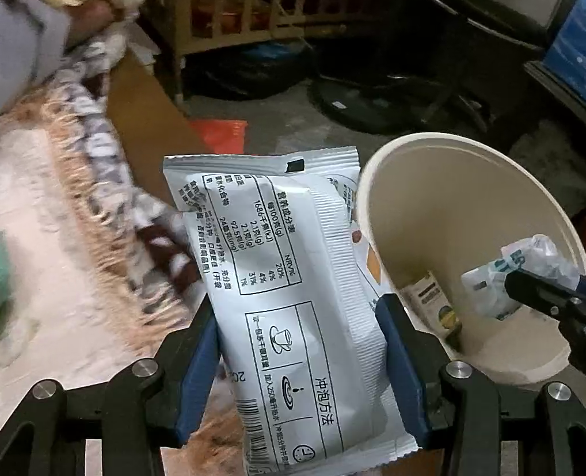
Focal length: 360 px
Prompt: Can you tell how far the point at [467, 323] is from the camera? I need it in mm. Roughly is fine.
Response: 462mm

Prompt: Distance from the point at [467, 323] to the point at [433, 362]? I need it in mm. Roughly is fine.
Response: 446mm

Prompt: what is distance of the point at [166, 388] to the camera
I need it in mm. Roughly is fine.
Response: 74mm

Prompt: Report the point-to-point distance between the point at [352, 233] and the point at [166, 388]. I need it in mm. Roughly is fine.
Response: 80mm

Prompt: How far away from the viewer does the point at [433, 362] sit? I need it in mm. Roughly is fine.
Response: 83mm

